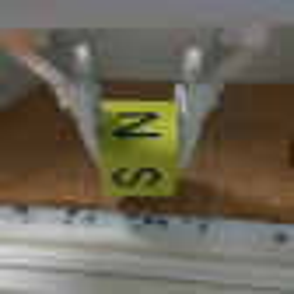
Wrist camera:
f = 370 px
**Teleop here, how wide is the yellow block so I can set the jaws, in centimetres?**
3.5 cm

